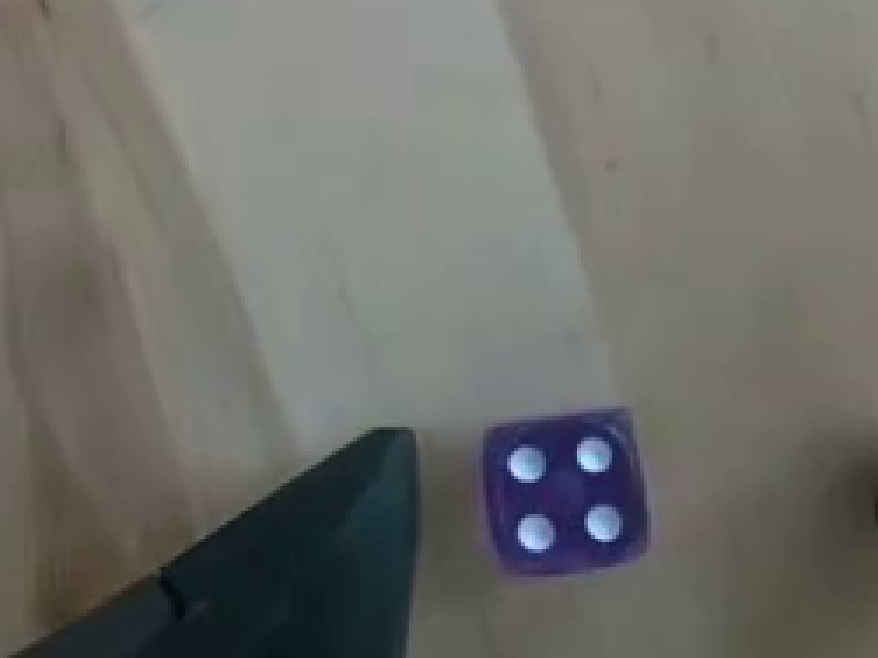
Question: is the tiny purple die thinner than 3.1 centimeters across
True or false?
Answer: true

